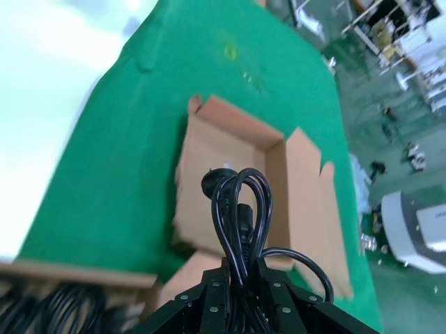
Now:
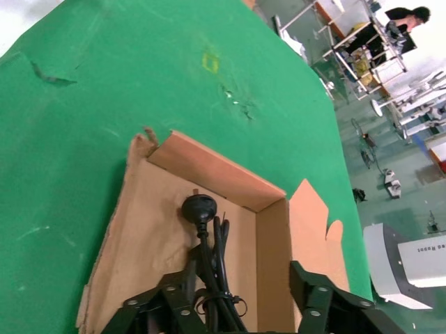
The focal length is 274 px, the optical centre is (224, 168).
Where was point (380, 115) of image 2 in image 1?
[405, 88]
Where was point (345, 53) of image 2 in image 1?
[367, 27]
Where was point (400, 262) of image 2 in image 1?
[418, 227]
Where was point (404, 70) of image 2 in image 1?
[429, 39]
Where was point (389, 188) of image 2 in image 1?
[412, 161]
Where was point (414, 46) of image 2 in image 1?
[439, 13]
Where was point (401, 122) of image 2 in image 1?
[429, 95]
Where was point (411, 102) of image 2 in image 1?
[440, 73]
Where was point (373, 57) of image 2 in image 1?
[396, 28]
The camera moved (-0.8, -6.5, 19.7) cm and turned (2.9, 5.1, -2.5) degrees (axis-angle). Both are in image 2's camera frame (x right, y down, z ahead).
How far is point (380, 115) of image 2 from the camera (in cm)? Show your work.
Same point in image 1: (405, 88)
Lens distortion: small
Without the rotation = (405, 88) rotated by (-2.9, -5.1, 2.5) degrees = (373, 113)
Disparity in x = 373 - 380 = -7 px, too small to triangulate
Estimated depth ≈ 478.7 cm
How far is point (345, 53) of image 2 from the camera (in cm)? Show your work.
Same point in image 1: (367, 27)
Lens distortion: small
Without the rotation = (367, 27) rotated by (-2.9, -5.1, 2.5) degrees = (340, 55)
Disparity in x = 340 - 345 = -5 px, too small to triangulate
Estimated depth ≈ 413.1 cm
